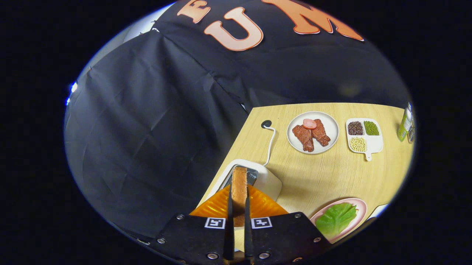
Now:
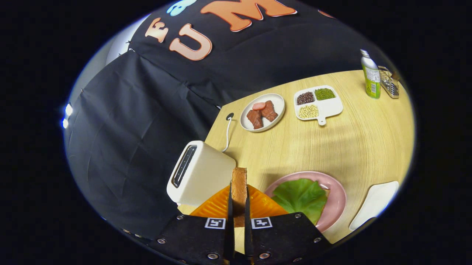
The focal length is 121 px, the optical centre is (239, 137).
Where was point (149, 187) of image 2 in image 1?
[153, 186]
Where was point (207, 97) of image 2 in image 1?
[233, 93]
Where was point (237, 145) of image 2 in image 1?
[281, 163]
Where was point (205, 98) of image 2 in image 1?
[230, 94]
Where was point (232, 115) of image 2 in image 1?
[269, 122]
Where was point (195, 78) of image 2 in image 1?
[226, 70]
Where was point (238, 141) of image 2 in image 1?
[281, 159]
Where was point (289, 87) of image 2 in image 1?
[337, 108]
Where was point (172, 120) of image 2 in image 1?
[189, 113]
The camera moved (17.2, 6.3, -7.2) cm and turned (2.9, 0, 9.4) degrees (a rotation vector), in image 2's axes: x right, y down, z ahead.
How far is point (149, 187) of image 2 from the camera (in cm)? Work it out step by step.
Same point in image 1: (153, 186)
Lens distortion: too large to triangulate
Estimated depth: about 63.6 cm
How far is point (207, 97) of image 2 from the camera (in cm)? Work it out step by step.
Same point in image 1: (233, 93)
Lens distortion: too large to triangulate
Estimated depth: about 96.2 cm
